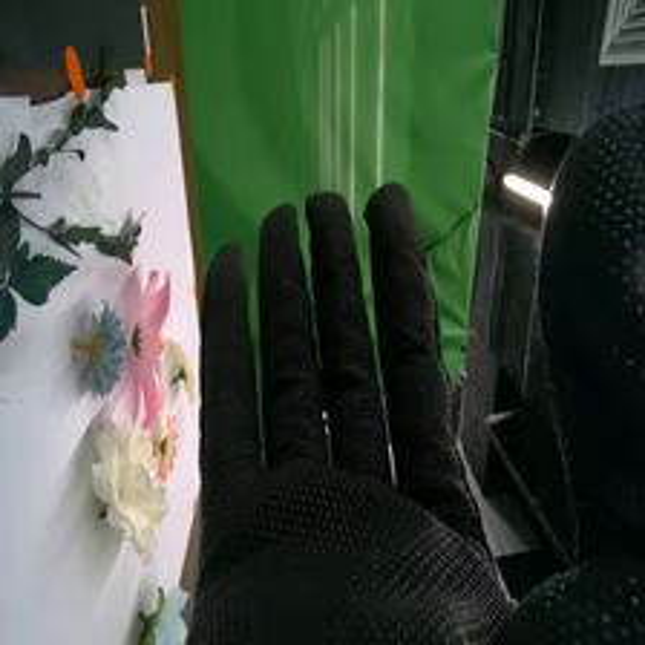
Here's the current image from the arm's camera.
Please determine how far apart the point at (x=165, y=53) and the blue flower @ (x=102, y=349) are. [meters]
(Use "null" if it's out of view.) Around 0.256 m
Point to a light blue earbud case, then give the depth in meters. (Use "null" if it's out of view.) null
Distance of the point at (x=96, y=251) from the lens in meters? Around 0.233 m
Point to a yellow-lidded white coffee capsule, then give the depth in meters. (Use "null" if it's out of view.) null
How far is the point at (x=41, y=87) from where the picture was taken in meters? Around 0.191 m
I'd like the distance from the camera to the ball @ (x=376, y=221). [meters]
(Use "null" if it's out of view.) null
